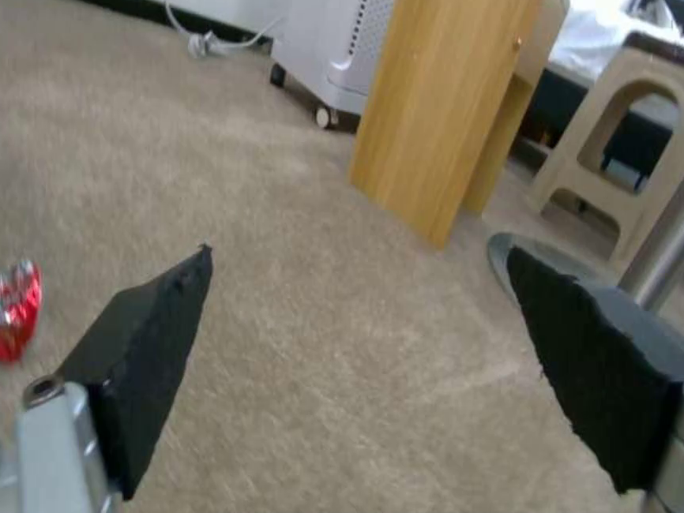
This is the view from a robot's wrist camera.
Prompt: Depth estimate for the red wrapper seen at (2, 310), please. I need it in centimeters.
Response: 26.4 centimeters

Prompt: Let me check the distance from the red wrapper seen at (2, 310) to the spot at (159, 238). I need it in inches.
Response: 7.4 inches

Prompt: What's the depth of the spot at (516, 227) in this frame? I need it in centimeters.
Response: 108.5 centimeters

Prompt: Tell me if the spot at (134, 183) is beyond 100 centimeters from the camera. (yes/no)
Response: no

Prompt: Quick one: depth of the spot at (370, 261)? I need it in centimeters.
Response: 61.3 centimeters

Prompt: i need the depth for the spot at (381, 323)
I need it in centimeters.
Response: 51.6 centimeters

